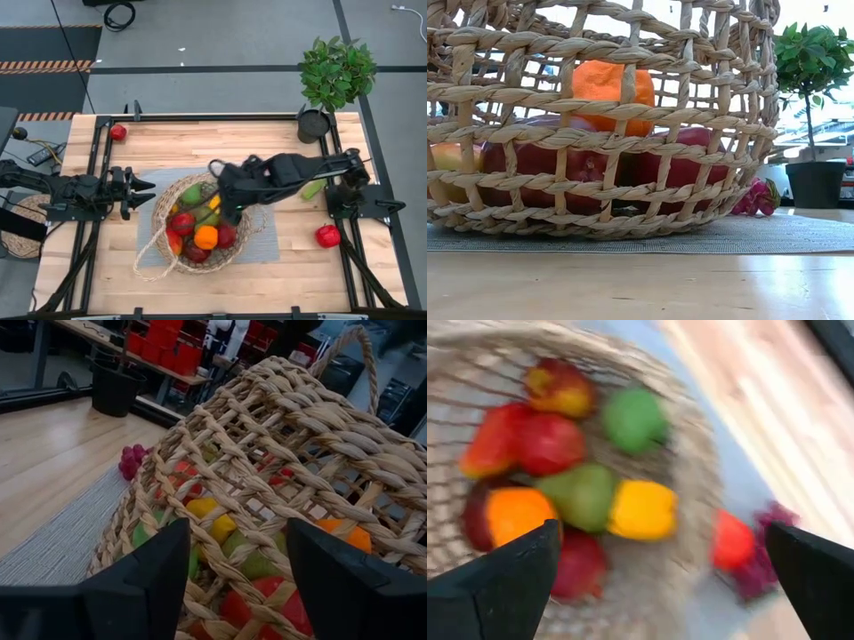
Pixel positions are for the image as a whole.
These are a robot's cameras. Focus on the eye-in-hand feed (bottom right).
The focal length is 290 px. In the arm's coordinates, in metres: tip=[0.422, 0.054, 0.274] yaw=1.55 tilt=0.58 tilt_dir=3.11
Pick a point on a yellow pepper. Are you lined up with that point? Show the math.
Yellow pepper: at (643, 508)
Spot straight below the gripper: (648, 541)
Error right in the image ≈ -0.007 m
Error up in the image ≈ 0.035 m
Image right, in the arm's axes = (cos(yaw), sin(yaw)) = (cos(1.55), sin(1.55)) = (0.021, 1.000)
Image up, in the arm's axes = (-sin(yaw), cos(yaw)) = (-1.000, 0.021)
Move = error right * image right + error up * image up = -0.007 * (0.021, 1.000) + 0.035 * (-1.000, 0.021) = (-0.035, -0.006) m
Target = tip + move = (0.422, 0.054) + (-0.035, -0.006) = (0.387, 0.048) m
Distance to move = sqrt((-0.035)^2 + (-0.006)^2) = 0.036 m
Lined up (within 0.02 m)? 0.036 >= 0.02, so no
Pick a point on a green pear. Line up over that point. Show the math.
Green pear: at (581, 493)
Spot straight below the gripper: (648, 541)
Error right in the image ≈ -0.072 m
Error up in the image ≈ 0.049 m
Image right, in the arm's axes = (cos(yaw), sin(yaw)) = (cos(1.55), sin(1.55)) = (0.021, 1.000)
Image up, in the arm's axes = (-sin(yaw), cos(yaw)) = (-1.000, 0.021)
Move = error right * image right + error up * image up = -0.072 * (0.021, 1.000) + 0.049 * (-1.000, 0.021) = (-0.051, -0.071) m
Target = tip + move = (0.422, 0.054) + (-0.051, -0.071) = (0.371, -0.017) m
Distance to move = sqrt((-0.051)^2 + (-0.071)^2) = 0.087 m
Lined up before moving (within 0.02 m)? 0.087 >= 0.02, so no
